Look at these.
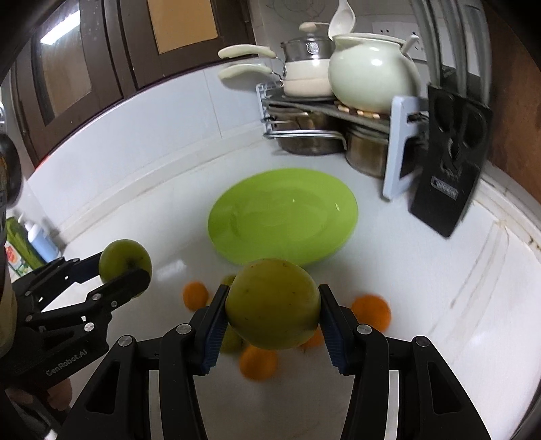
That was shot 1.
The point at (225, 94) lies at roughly 44.4 centimeters from the camera.
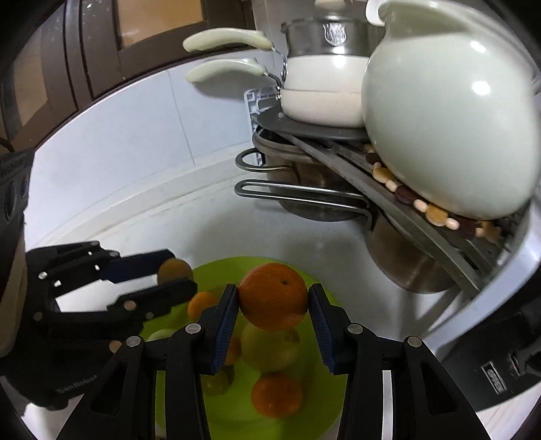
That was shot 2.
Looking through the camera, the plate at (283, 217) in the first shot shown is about 30.8 centimeters away.
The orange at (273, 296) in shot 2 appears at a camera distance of 10.5 centimeters.
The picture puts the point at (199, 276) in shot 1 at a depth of 26.0 centimeters.
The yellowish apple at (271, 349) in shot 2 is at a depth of 13.9 centimeters.
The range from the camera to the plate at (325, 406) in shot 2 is 12.2 centimeters.
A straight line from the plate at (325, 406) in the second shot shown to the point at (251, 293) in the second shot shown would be 12.1 centimeters long.
